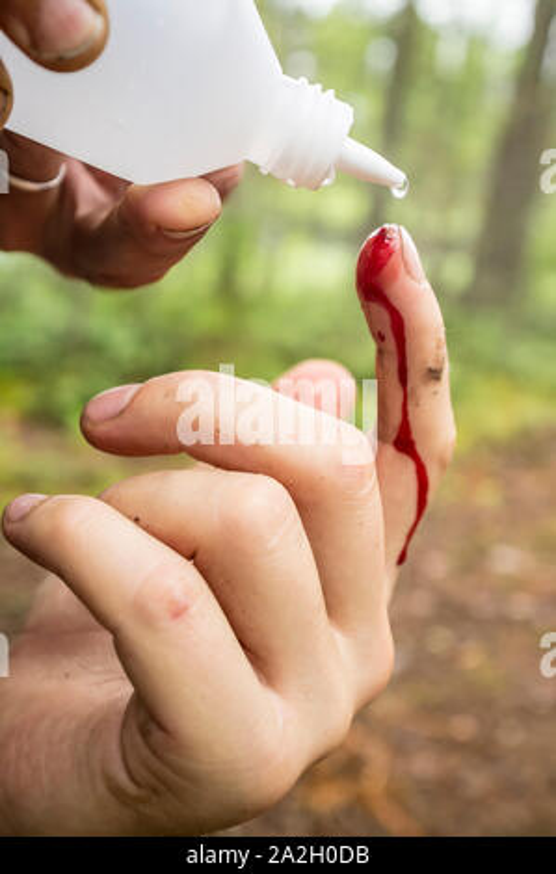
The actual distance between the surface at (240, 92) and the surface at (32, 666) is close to 6 inches.
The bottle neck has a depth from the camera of 10 inches.
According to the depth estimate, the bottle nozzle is 11 inches from the camera.
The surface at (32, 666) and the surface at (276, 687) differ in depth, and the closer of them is the surface at (276, 687).
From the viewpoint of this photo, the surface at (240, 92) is 11 inches away.
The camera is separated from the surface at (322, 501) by 10 inches.
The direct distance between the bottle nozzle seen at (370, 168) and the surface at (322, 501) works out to 3 inches.
